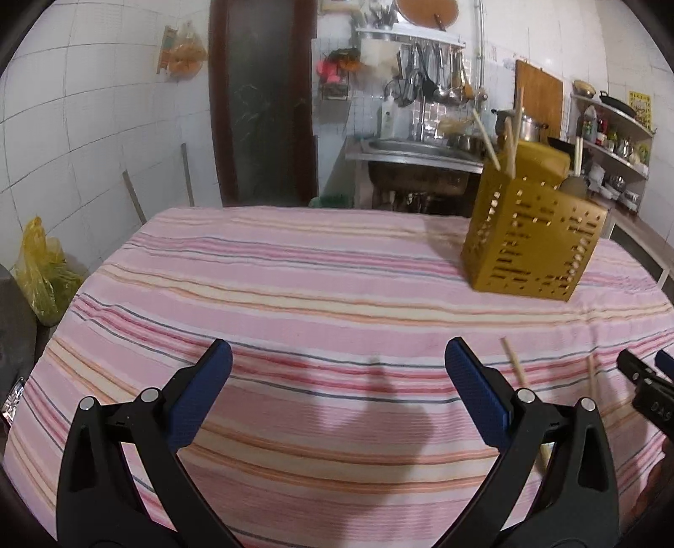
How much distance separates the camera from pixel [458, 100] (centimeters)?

Approx. 107.9 centimeters.

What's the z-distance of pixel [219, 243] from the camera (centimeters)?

Approx. 31.2 centimeters.

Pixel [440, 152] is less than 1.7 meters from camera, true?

Yes.

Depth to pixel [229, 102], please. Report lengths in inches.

Approx. 48.3 inches.

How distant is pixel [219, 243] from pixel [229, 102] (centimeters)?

Approx. 140.7 centimeters.

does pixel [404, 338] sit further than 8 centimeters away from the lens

Yes.

